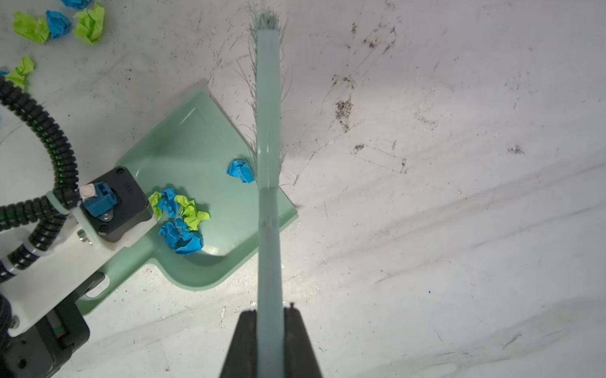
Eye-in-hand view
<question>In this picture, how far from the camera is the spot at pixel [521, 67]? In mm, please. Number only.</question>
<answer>259</answer>
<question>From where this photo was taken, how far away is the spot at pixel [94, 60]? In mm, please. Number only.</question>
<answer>236</answer>
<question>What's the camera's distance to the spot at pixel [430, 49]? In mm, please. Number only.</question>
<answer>253</answer>
